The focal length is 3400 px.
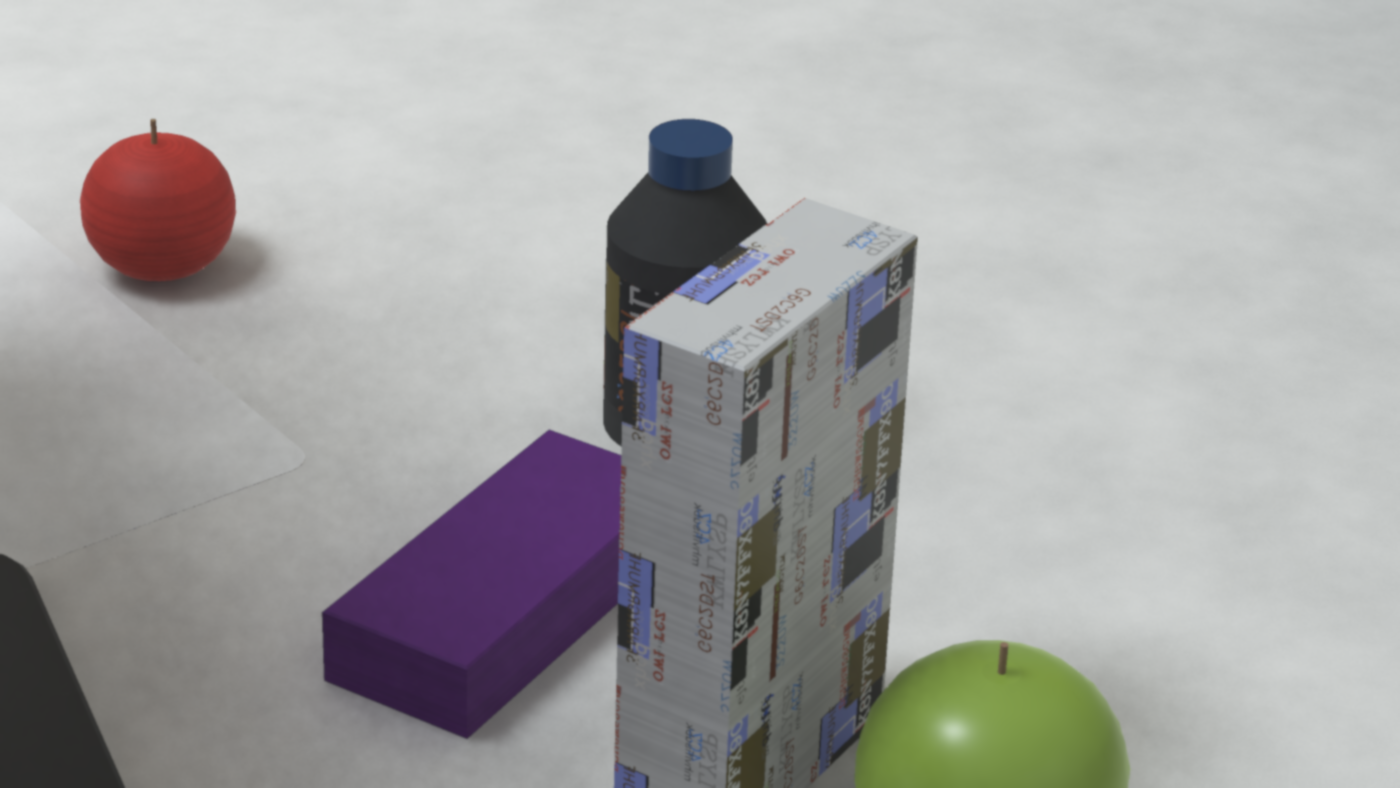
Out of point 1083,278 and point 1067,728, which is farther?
point 1083,278

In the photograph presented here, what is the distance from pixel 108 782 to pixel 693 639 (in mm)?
194

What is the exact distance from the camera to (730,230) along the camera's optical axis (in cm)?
120.1

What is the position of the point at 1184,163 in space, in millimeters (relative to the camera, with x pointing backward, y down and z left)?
(-1453, -99, -207)

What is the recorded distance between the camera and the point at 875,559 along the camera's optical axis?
1066 millimetres

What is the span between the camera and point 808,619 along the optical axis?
3.403ft

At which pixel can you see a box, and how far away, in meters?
[485, 590], 1.115 meters

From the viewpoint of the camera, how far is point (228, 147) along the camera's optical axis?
1437 millimetres

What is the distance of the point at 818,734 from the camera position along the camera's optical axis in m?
1.071

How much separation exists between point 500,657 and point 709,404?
0.565 feet

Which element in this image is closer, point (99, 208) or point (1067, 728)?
point (1067, 728)

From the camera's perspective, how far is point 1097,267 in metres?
1.373

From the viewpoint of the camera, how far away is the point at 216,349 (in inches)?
51.04

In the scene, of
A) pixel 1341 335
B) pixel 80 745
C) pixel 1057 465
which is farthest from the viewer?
pixel 1341 335

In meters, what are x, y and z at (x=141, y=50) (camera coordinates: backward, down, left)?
(-1.513, -0.153, 0.249)

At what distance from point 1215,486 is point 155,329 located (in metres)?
0.408

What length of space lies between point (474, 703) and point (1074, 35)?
0.589 m

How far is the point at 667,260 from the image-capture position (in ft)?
3.924
